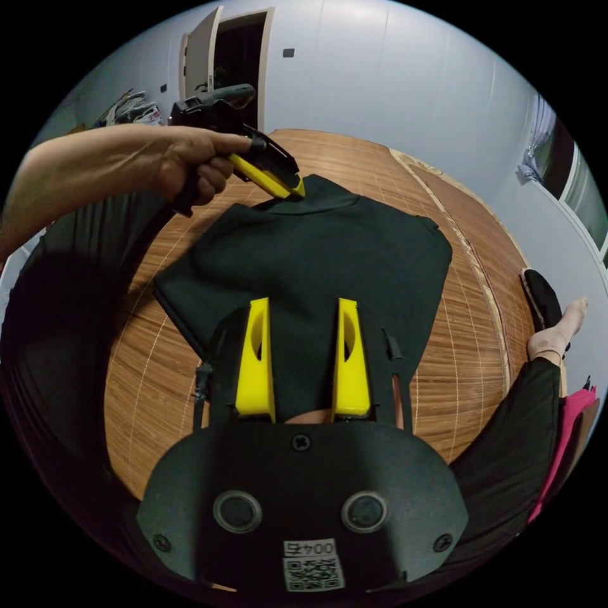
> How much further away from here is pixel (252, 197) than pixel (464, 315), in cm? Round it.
11 cm
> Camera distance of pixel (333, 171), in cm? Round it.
52 cm
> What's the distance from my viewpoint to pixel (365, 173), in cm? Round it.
55 cm
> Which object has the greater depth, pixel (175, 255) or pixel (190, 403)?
Pixel (175, 255)
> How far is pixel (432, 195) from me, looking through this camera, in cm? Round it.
58 cm
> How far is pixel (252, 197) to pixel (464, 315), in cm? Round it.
56 cm
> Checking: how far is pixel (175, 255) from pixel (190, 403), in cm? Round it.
26 cm
